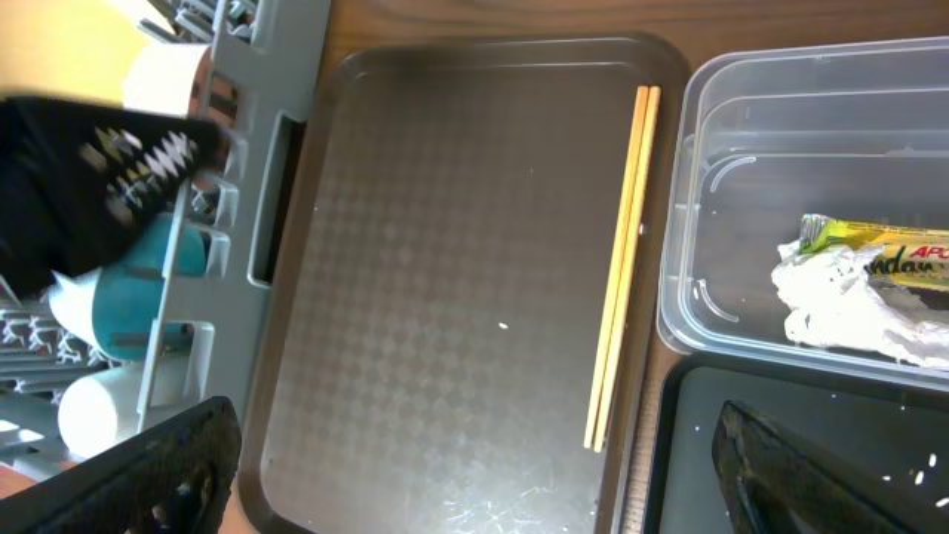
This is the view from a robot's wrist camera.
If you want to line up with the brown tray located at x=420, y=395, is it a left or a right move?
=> It's left for the brown tray located at x=420, y=395.
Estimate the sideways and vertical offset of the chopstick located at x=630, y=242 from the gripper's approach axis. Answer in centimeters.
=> To center the chopstick located at x=630, y=242 on the tool axis, the gripper moves 10.1 cm right and 4.3 cm down.
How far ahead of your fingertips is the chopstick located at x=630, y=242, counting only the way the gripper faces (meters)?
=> I'd say 0.215 m.
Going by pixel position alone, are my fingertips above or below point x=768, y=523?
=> In the image, the fingertips are above point x=768, y=523.
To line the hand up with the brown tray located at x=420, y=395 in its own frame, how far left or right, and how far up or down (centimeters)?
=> The in-plane displacement from the gripper axis to the brown tray located at x=420, y=395 amounts to 3.8 cm left and 16.1 cm down.
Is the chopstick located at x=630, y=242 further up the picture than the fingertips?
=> Yes.
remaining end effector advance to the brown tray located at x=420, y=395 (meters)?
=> Roughly 0.208 m.
